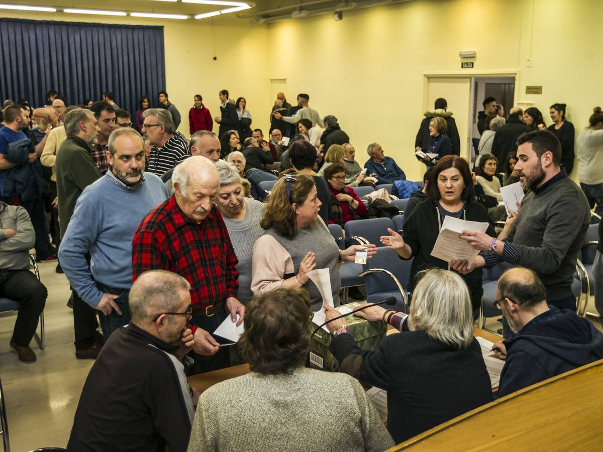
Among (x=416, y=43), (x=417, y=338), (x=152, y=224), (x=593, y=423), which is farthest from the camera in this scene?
(x=416, y=43)

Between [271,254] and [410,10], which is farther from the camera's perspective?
[410,10]

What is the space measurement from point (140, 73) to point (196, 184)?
45.5ft

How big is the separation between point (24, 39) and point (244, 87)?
561 centimetres

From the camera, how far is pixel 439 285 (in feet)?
6.67

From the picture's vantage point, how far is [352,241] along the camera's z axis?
498 centimetres

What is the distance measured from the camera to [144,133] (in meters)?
4.59

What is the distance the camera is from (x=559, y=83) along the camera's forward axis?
9.10 m

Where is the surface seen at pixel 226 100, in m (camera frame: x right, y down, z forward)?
(-1.88, -3.17, 15.12)

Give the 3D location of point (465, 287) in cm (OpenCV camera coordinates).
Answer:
(57, 21, 206)

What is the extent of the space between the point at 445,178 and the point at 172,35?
1400 centimetres

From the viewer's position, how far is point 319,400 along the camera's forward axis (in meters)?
1.55

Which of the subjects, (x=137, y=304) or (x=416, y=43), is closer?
(x=137, y=304)

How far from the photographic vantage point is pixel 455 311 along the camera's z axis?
6.49ft

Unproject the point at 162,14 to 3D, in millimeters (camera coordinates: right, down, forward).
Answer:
(-3271, -4988, 14185)

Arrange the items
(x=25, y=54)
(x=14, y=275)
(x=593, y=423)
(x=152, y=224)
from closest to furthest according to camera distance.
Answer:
(x=593, y=423) < (x=152, y=224) < (x=14, y=275) < (x=25, y=54)

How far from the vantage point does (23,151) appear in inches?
241

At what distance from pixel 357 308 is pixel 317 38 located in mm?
12943

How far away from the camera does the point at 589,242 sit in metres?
4.61

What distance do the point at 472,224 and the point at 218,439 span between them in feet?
5.82

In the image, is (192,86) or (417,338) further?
(192,86)

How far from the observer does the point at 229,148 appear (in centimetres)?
1130

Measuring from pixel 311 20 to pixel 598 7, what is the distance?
747 centimetres
